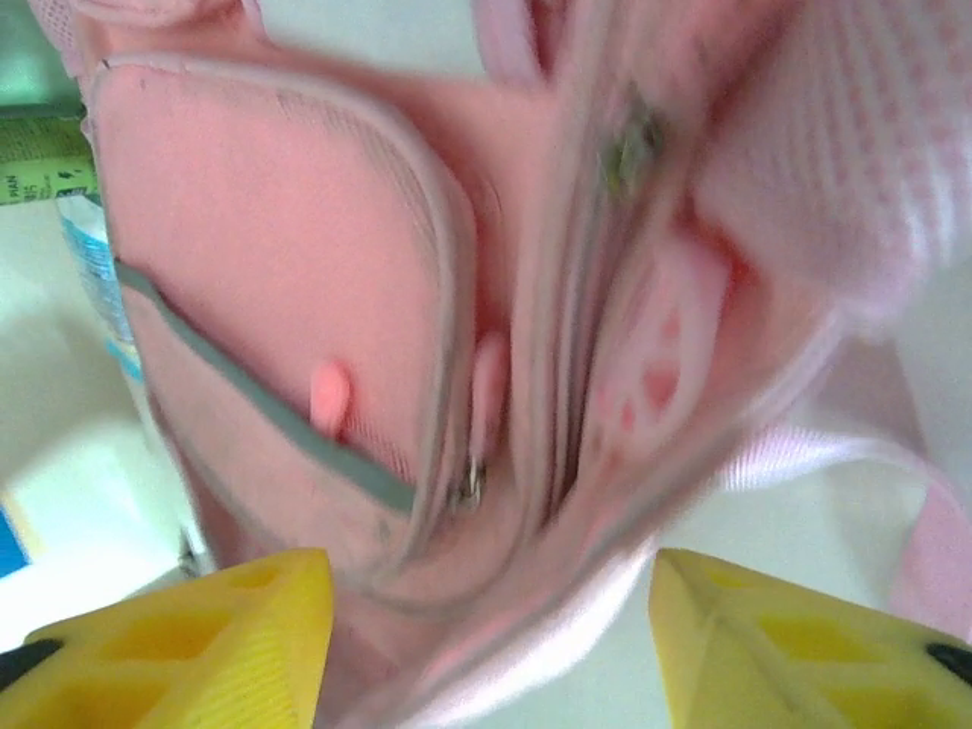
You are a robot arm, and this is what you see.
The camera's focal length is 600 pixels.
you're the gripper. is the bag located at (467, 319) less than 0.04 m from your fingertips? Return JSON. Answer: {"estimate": false}
